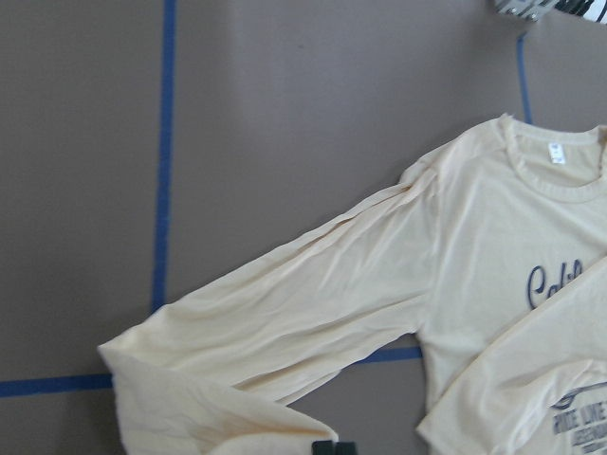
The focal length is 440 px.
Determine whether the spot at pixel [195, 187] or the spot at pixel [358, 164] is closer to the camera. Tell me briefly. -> The closer one is the spot at pixel [195, 187].
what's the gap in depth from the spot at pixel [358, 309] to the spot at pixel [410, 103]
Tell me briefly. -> The spot at pixel [410, 103] is 6.9 centimeters farther back.
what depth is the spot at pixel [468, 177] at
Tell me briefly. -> Roughly 44.6 centimeters from the viewpoint.
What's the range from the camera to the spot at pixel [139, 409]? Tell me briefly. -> Roughly 26.6 centimeters from the viewpoint.
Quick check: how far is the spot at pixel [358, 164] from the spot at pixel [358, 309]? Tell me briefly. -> About 13.1 centimeters apart.
